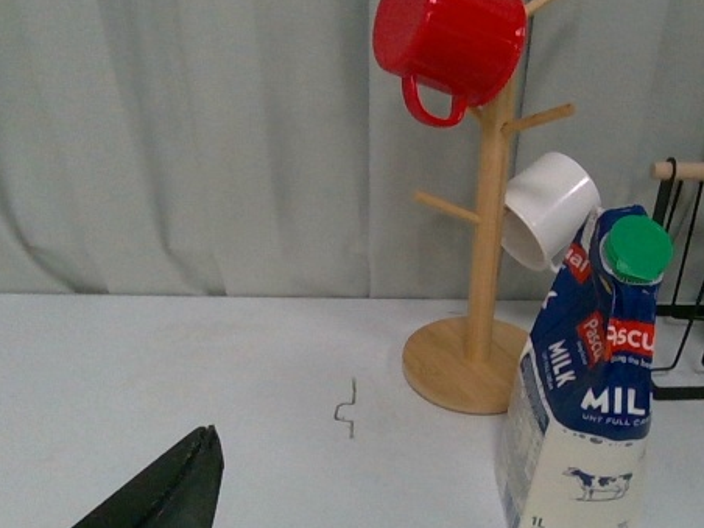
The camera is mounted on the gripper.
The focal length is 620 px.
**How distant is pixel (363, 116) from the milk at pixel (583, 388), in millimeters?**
roughly 301 millimeters

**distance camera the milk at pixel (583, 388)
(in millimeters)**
roughly 290 millimeters

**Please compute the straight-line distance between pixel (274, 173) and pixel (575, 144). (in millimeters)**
roughly 251 millimeters

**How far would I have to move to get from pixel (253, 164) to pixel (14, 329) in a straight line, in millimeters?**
roughly 283 millimeters

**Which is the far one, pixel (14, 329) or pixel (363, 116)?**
pixel (14, 329)

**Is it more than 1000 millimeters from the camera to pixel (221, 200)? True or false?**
false

